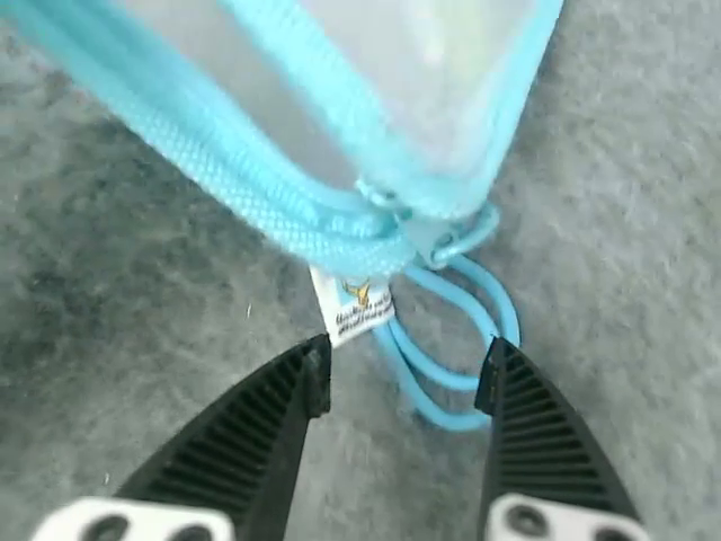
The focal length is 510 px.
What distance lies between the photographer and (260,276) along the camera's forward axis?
0.176m

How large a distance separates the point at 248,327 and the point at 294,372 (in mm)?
61

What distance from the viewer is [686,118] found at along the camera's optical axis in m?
0.227

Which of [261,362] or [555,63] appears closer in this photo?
[261,362]

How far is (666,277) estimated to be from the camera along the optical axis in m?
0.204

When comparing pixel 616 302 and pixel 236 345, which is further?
pixel 616 302

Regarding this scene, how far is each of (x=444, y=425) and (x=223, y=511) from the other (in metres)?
0.109

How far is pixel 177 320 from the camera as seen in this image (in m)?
0.169

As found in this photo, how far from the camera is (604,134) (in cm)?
21.6

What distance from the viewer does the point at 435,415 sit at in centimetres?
17.6

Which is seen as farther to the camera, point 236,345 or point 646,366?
point 646,366

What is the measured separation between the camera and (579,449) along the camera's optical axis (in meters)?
0.091

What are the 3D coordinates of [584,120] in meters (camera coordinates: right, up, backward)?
(0.090, 0.064, -0.216)

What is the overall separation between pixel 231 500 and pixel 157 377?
9.5 cm

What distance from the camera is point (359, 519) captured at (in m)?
0.164

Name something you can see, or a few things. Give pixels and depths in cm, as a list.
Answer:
- zip [303, 215]: 12.8 cm
- small label [358, 304]: 17.9 cm

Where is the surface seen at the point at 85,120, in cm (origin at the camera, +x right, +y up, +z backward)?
(-10.0, 5.3, -17.9)

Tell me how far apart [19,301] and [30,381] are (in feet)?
0.085
